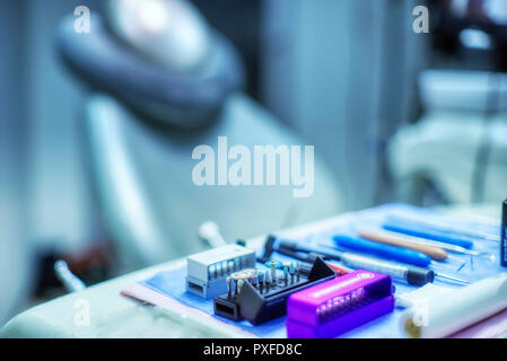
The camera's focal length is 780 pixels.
> Is the dental instrument tray at (x=267, y=291) nearer to the point the photo was taken from than the metal dental instrument at (x=359, y=263)?
Yes
> How far into the scene is the spot at (x=95, y=307), counting from the camera? [cm]
51.6 centimetres
> From this vantage point, how far off is the dental bur block at (x=339, y=305)? [cm]
45.9 centimetres
> How far is the metal dental instrument at (x=359, y=263) away from the dental bur block at (x=339, y=305)? [cm]
10.5 centimetres
> Estimate the camera's range to the spot at (x=171, y=279). [cm]
54.5 centimetres
